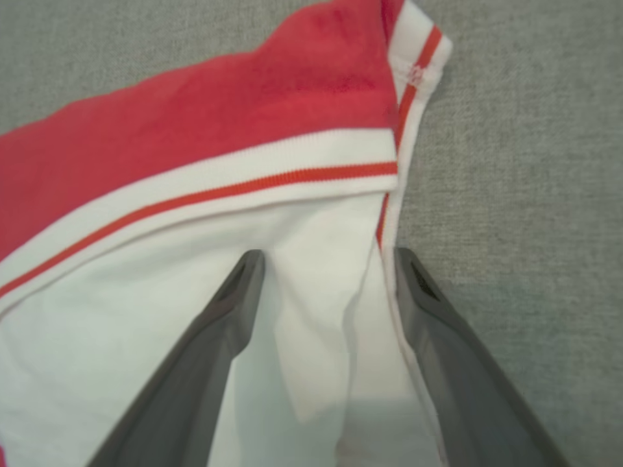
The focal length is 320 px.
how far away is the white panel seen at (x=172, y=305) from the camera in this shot approx. 10.6 centimeters
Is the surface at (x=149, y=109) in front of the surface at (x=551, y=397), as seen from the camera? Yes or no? no
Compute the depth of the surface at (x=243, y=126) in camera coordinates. approx. 9.5 centimeters
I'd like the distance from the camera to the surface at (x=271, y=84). approx. 9.1 centimeters
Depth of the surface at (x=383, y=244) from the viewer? approx. 9.5 centimeters
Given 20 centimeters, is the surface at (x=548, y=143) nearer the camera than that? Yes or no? yes
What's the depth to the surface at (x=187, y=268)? approx. 10.5 centimeters
